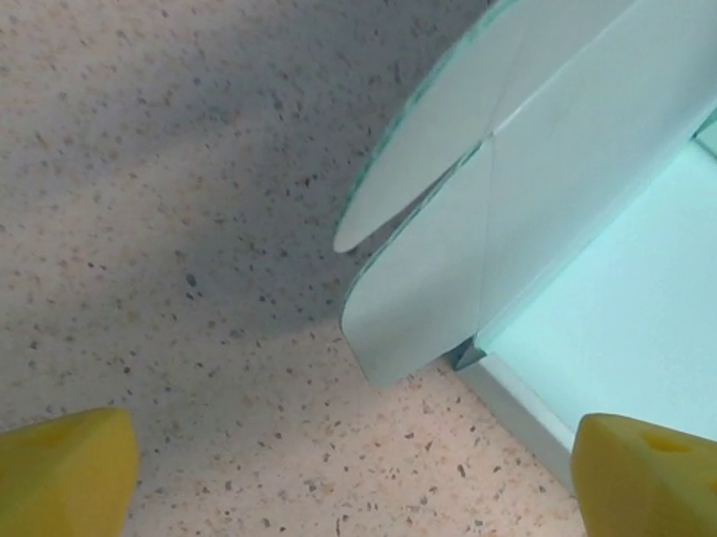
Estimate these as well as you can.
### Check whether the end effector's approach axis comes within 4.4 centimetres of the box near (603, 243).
no

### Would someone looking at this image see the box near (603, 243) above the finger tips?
yes

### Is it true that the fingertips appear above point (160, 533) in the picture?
yes

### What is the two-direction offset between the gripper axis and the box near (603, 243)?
4.0 inches right; 1.4 inches down

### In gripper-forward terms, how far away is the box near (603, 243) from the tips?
5.4 inches

